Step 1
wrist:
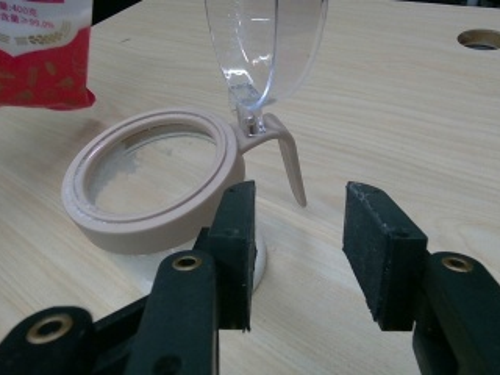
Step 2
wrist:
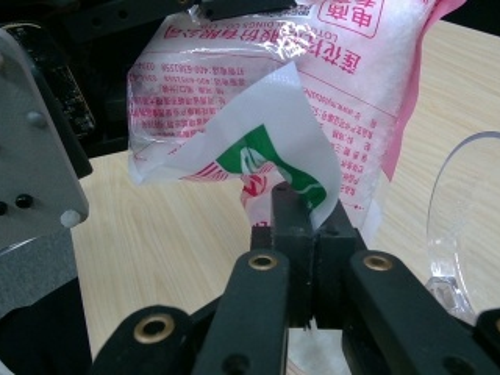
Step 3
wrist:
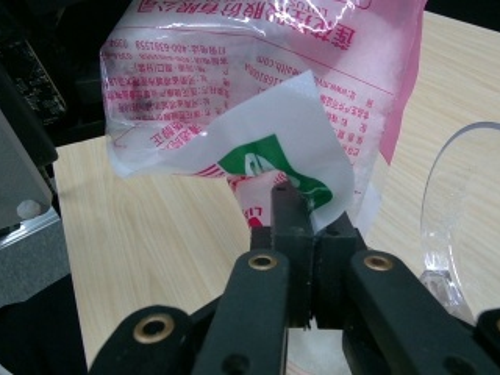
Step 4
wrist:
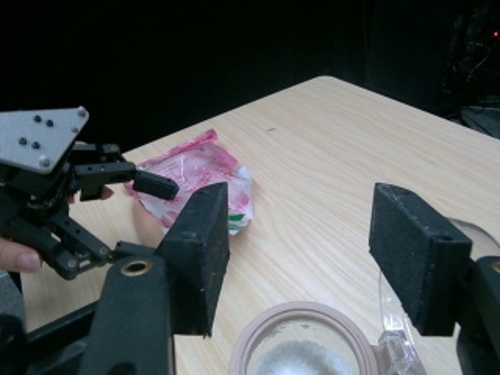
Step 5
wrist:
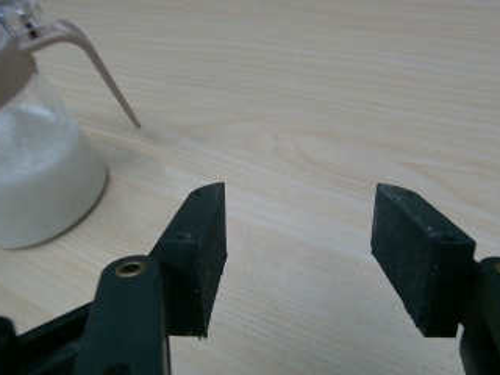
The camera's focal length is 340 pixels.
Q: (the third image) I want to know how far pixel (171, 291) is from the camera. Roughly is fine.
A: 12 inches
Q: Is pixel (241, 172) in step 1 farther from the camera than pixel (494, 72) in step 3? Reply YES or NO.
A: NO
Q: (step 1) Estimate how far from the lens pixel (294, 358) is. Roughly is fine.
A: 7 inches
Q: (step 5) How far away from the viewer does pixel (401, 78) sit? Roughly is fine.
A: 10 inches
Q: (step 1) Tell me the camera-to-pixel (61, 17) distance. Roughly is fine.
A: 10 inches
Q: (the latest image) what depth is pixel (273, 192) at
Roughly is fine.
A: 8 inches
